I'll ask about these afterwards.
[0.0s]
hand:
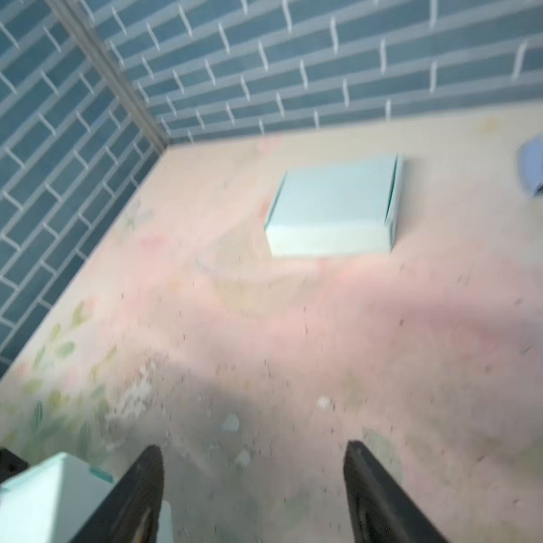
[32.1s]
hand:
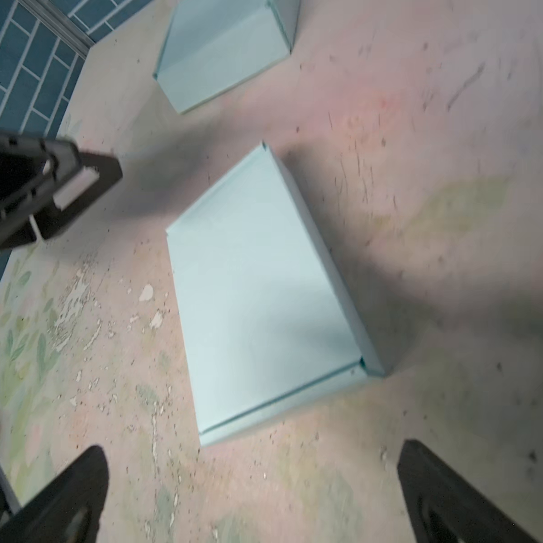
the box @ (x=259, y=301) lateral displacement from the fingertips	Right 0.8 cm
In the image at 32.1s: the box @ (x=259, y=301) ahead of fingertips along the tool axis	8.9 cm
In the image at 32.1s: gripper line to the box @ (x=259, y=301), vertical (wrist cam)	Up 0.1 cm
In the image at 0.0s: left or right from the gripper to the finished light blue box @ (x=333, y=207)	Right
